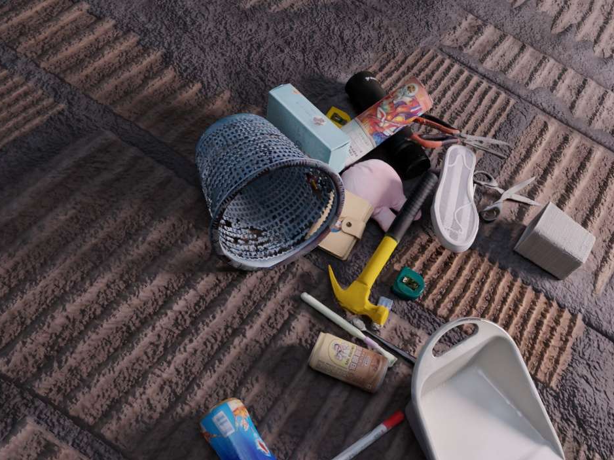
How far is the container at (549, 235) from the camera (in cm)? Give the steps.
Edges: (529, 223), (582, 264)
Real size across the view ~ 12.8 cm
Size in pixels = sqrt((582 - 529)**2 + (264 - 223)**2) = 67 px
Focal length ~ 600 px
Distance = focal length * real size / size in pixels = 600 * 12.8 / 67 = 114.6 cm
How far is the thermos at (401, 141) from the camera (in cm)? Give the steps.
Edges: (350, 77), (419, 176)
Real size across the view ~ 24.7 cm
Size in pixels = sqrt((419 - 350)**2 + (176 - 77)**2) = 121 px
Distance = focal length * real size / size in pixels = 600 * 24.7 / 121 = 122.5 cm
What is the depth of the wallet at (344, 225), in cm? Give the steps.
Edges: (359, 197), (324, 250)
Real size across the view ~ 11.3 cm
Size in pixels = sqrt((359 - 324)**2 + (250 - 197)**2) = 64 px
Distance = focal length * real size / size in pixels = 600 * 11.3 / 64 = 105.9 cm
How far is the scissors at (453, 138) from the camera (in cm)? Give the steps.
Edges: (420, 116), (510, 146)
Real size across the view ~ 18.6 cm
Size in pixels = sqrt((510 - 420)**2 + (146 - 116)**2) = 95 px
Distance = focal length * real size / size in pixels = 600 * 18.6 / 95 = 117.5 cm
